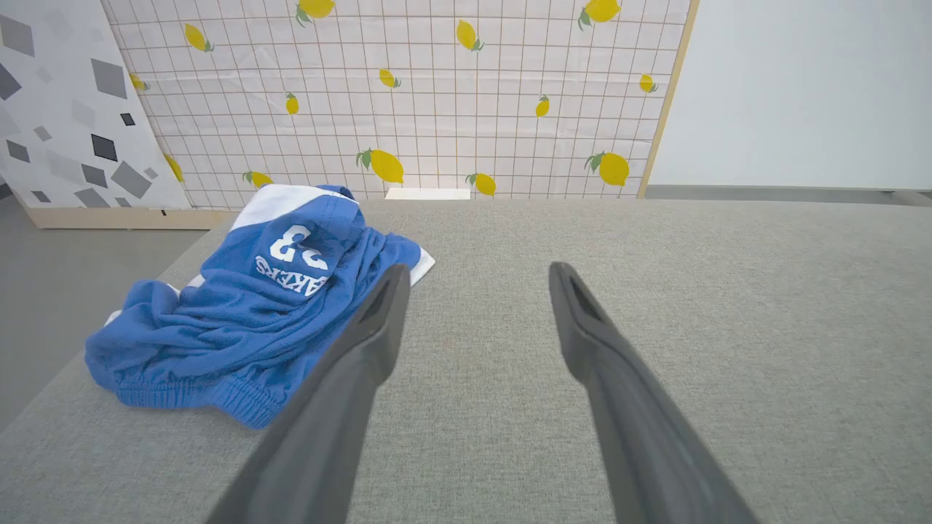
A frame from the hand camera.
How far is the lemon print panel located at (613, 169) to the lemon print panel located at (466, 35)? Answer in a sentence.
The distance separating the lemon print panel located at (613, 169) and the lemon print panel located at (466, 35) is roughly 19 inches.
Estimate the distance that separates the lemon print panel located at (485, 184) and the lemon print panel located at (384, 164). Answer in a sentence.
The actual distance between the lemon print panel located at (485, 184) and the lemon print panel located at (384, 164) is close to 10 inches.
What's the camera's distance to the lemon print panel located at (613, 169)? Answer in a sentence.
Along the camera's viewing axis, the lemon print panel located at (613, 169) is 36 inches out.
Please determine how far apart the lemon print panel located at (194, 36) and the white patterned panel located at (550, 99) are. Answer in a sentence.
The straight-line distance between the lemon print panel located at (194, 36) and the white patterned panel located at (550, 99) is 31 inches.
